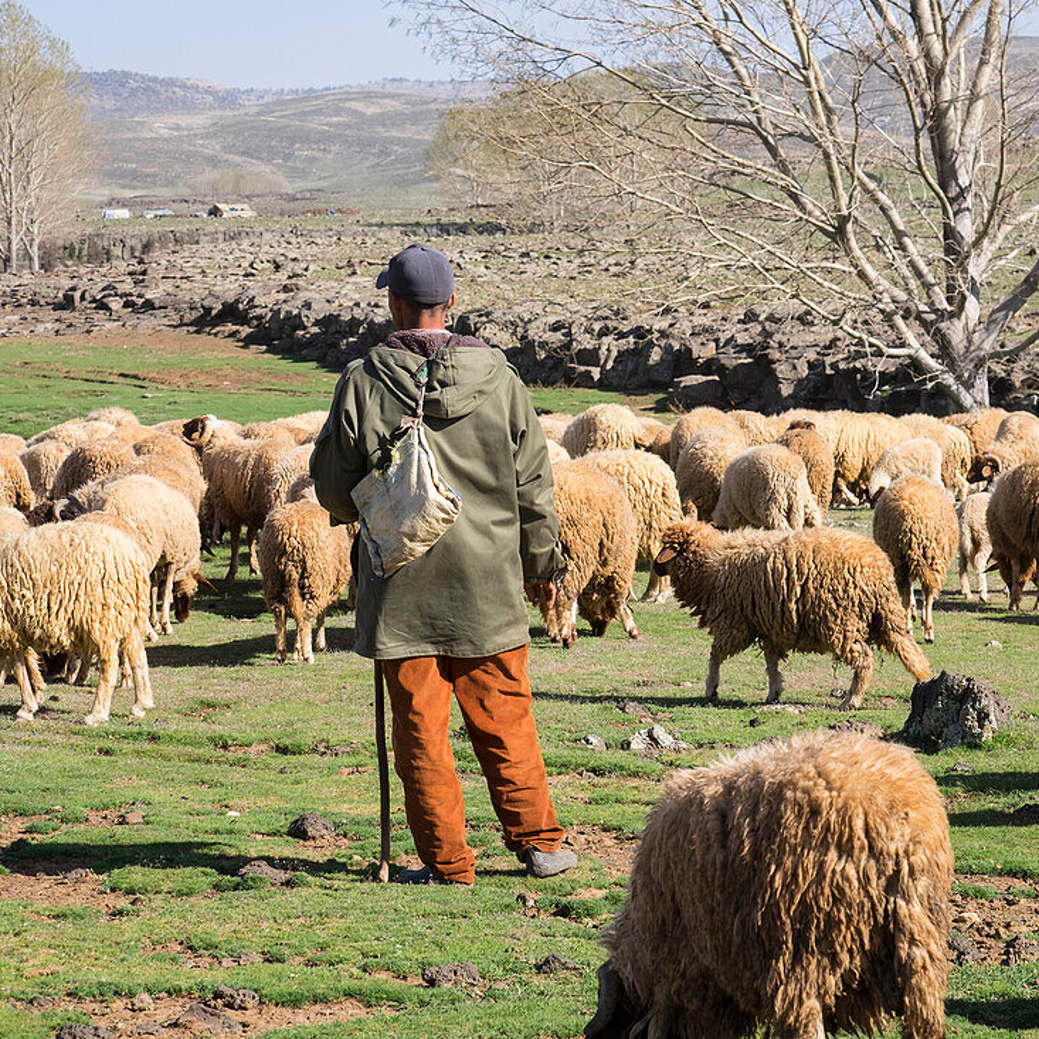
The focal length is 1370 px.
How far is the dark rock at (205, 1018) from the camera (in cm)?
500.4
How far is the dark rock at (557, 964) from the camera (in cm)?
554.7
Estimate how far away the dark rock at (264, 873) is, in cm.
652.0
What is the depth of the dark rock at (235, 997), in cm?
522.3
